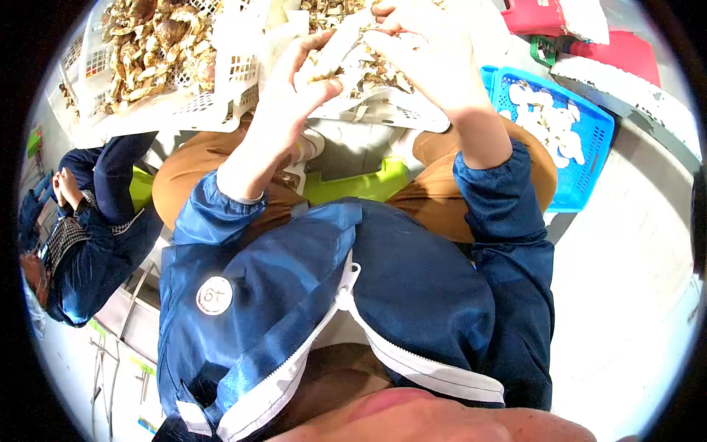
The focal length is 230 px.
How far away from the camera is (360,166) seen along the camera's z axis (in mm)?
789

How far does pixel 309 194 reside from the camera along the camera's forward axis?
0.744 metres

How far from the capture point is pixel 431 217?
37.4cm

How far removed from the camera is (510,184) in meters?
0.197

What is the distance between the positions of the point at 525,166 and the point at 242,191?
1.018ft

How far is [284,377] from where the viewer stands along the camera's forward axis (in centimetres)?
7.9

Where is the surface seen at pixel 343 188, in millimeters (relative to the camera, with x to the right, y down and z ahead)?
(-73, -109, 719)

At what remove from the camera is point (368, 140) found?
0.729m

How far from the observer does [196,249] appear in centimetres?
22.7

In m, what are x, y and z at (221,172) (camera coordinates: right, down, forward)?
(-0.166, -0.056, 0.216)

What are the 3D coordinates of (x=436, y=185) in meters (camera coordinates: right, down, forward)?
(0.122, -0.064, 0.378)

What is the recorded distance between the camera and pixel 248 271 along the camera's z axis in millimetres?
150

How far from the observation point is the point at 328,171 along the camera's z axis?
2.574 feet

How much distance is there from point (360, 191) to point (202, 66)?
21.55 inches
